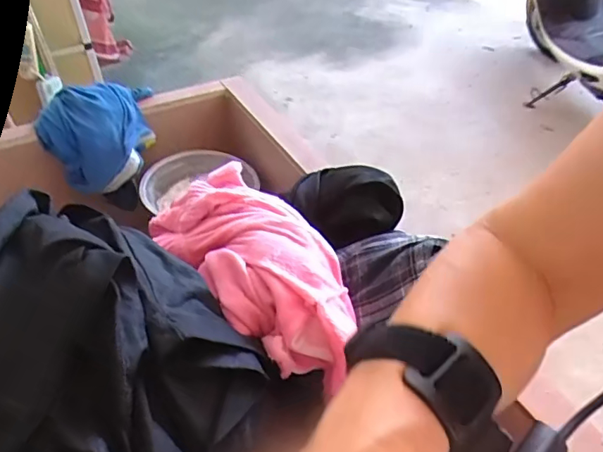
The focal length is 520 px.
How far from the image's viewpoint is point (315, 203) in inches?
19.28

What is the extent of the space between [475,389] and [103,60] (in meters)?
2.642

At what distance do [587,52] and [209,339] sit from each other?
263.8 cm

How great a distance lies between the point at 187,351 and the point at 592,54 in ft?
8.752

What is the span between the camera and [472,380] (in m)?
0.204

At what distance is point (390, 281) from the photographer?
416 millimetres

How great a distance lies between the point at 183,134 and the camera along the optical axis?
0.815 metres

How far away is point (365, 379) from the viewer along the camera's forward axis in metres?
0.204

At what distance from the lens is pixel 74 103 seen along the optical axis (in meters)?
0.693

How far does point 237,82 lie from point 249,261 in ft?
7.536

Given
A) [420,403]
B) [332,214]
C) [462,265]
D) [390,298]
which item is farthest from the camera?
[332,214]

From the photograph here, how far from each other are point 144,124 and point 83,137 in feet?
0.295

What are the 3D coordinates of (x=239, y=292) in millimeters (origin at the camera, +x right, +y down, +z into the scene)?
(-44, 47, 368)

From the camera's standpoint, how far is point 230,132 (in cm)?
77.7

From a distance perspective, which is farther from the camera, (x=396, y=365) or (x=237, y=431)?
(x=237, y=431)

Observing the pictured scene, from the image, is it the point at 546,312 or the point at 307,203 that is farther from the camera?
the point at 307,203

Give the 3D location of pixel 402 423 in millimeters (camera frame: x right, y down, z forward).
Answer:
(35, 69, 179)

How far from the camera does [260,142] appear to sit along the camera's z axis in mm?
763

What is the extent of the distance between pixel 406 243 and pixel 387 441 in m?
0.272

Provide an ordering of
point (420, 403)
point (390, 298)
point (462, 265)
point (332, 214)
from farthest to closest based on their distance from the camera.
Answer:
1. point (332, 214)
2. point (390, 298)
3. point (462, 265)
4. point (420, 403)

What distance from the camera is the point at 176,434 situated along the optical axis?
11.59 inches

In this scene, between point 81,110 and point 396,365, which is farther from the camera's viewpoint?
point 81,110

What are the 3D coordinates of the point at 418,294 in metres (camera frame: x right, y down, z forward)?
(0.054, 0.032, 0.238)
